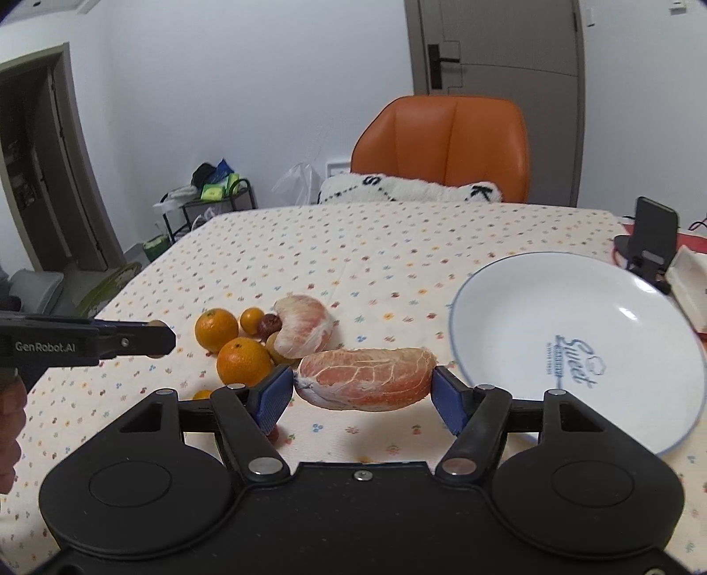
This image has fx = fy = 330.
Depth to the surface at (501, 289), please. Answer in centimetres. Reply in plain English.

From the viewpoint of this photo, the surface at (501, 289) is 25.3 centimetres away.

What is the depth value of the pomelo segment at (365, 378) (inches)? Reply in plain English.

From where the picture was taken, the pomelo segment at (365, 378) is about 5.0 inches away.

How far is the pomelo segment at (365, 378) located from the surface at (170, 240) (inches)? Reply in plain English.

The distance separating the pomelo segment at (365, 378) and the surface at (170, 240) is roughly 89.1 inches.

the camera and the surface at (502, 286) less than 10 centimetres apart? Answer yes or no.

no

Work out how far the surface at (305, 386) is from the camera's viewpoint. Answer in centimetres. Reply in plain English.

The surface at (305, 386) sits 12.7 centimetres from the camera.

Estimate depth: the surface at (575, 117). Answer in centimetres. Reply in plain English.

The z-distance from the camera to the surface at (575, 117) is 123.2 centimetres.

